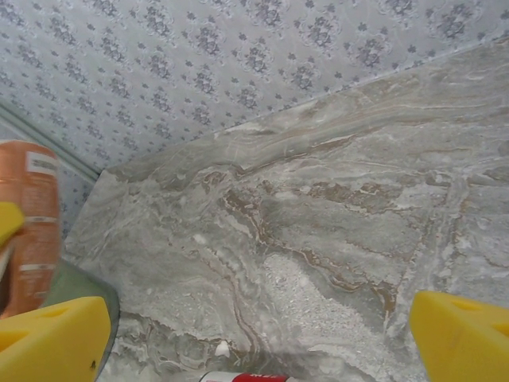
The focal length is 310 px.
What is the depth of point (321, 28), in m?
0.472
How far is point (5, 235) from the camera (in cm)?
18.1
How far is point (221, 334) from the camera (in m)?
0.383
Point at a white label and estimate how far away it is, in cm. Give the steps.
Pixel: (41, 163)
Edges: (26, 161), (58, 166)
Apparent size = sqrt((58 - 26)^2 + (166 - 161)^2) = 32 px
Actual size: about 2.2 cm
Depth = focal length * actual size / apparent size = 310 * 2.2 / 32 = 21.3 cm
